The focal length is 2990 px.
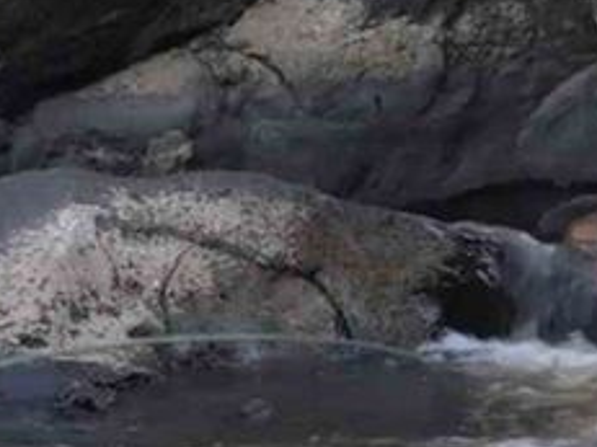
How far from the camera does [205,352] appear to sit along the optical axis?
8598 mm

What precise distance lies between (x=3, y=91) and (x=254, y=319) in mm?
1635

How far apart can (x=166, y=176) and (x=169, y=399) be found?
1.19m

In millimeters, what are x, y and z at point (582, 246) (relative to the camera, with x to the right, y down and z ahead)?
(899, 73, 9449)

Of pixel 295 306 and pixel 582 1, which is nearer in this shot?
pixel 295 306

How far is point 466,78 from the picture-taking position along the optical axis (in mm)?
10275

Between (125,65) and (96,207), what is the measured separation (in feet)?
4.18

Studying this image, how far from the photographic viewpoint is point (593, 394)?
8.27m

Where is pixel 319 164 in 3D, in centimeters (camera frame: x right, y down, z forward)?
(7, -20, 996)

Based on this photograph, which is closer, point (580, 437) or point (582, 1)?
point (580, 437)

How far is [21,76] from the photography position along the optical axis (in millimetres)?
9856

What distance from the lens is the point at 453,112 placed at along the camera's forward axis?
1026 centimetres

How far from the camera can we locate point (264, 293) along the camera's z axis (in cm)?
874

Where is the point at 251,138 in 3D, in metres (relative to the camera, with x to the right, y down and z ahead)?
(-0.15, -0.28, 9.95)

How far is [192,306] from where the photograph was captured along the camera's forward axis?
341 inches

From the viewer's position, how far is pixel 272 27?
33.4 ft

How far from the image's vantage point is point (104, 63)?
32.8ft

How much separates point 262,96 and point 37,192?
1336 mm

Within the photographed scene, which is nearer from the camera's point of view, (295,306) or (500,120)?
(295,306)

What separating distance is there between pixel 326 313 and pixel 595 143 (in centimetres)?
207

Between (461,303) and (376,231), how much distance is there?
340mm
